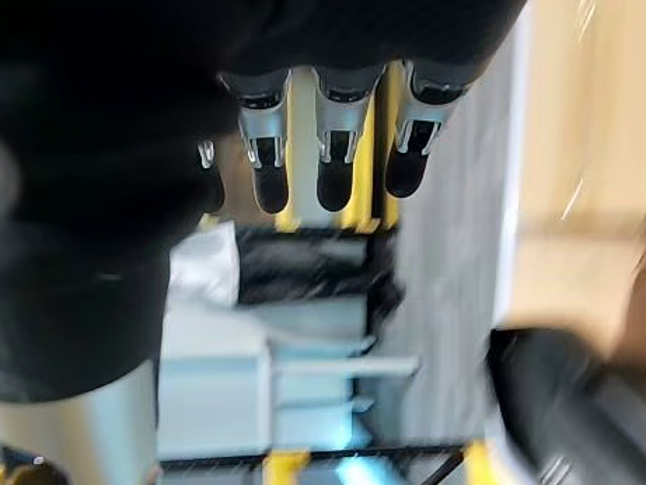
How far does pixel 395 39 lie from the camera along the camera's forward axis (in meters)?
0.076

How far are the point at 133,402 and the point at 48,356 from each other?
0.022m

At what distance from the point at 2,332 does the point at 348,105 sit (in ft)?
0.320

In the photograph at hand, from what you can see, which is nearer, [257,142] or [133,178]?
[133,178]

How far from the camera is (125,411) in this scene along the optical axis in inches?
3.30

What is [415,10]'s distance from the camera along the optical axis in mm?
68

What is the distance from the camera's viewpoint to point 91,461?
8.4 centimetres

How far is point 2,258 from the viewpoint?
2.50 inches

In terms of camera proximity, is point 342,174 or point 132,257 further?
point 342,174

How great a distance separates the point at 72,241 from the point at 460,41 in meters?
0.075

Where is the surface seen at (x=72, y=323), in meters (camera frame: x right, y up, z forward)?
(-0.046, -0.015, 0.075)

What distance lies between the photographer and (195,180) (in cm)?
7.7

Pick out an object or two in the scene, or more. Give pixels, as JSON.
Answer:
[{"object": "housing", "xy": [625, 452]}]

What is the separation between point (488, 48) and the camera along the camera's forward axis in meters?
0.085

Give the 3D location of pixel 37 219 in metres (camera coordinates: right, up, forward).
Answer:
(-0.043, 0.003, 0.062)

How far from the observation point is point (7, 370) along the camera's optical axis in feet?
0.241

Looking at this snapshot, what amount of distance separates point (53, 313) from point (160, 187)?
0.030 meters
